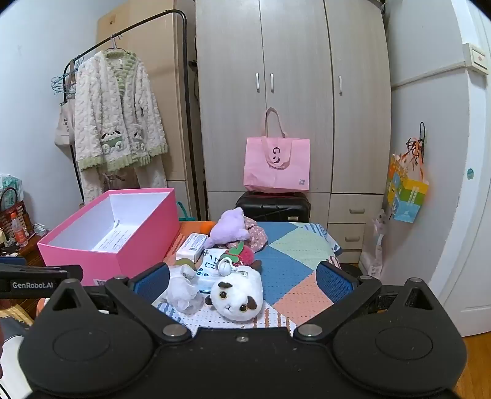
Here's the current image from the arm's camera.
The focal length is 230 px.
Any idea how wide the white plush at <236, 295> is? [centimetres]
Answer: Something like 6.9 cm.
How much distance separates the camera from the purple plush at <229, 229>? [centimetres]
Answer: The camera is 45.7 cm from the purple plush at <229, 229>.
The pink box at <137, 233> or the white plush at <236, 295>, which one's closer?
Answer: Pretty sure it's the white plush.
